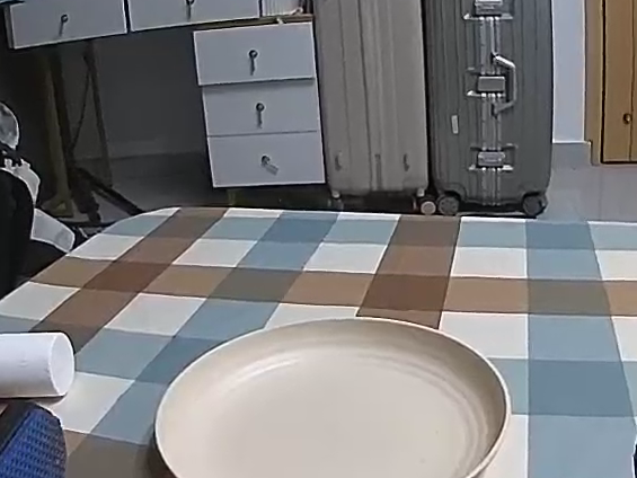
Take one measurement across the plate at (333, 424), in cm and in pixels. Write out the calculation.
True size ≈ 19.5 cm
Edges: (153, 436), (506, 422)
Size in the image = √((506 − 153)² + (436 − 422)²) = 353 px
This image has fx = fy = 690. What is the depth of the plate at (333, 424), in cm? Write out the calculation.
Depth = focal length × true size ÷ size in the image = 690 × 19.5 ÷ 353 = 38.1 cm
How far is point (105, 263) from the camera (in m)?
0.659
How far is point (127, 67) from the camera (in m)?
2.314
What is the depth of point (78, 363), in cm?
47.9
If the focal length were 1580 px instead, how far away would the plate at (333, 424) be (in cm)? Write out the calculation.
Depth = focal length × true size ÷ size in the image = 1580 × 19.5 ÷ 353 = 87.3 cm
